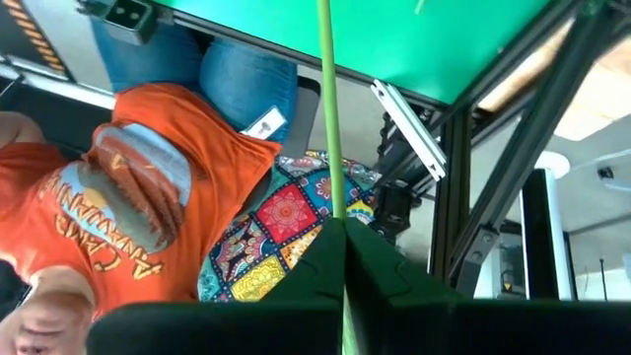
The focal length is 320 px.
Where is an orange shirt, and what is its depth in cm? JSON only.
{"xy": [121, 215], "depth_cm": 73.3}
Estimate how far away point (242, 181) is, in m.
0.869
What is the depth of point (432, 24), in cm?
35.6
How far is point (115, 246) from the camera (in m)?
0.747
